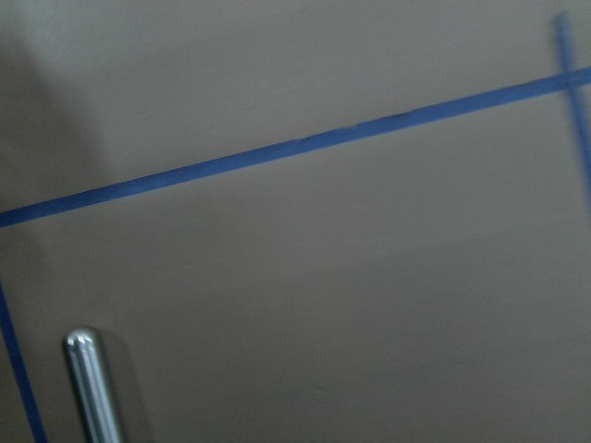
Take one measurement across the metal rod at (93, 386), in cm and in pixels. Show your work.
Real size ≈ 2.1 cm
Edges: (76, 391), (109, 383)
Size in pixels = √((109 - 76)² + (391 - 383)²) = 34 px
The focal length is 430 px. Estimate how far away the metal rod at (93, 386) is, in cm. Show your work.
Depth = focal length × real size / size in pixels = 430 × 2.1 / 34 = 26.6 cm
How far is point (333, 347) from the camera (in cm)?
28.3
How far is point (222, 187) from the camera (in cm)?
28.0
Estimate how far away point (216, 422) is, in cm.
29.4
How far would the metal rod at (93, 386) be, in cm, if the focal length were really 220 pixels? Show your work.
Depth = focal length × real size / size in pixels = 220 × 2.1 / 34 = 13.6 cm
